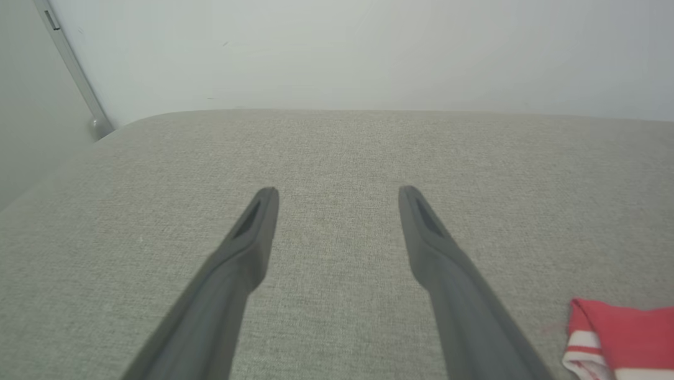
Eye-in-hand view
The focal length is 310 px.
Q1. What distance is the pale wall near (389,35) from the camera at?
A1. ~52.6 cm

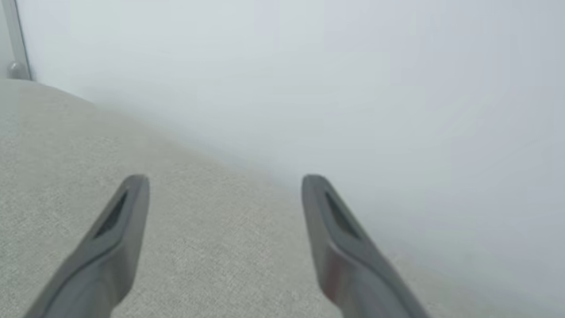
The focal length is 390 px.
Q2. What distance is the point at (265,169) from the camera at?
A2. ~69.4 cm

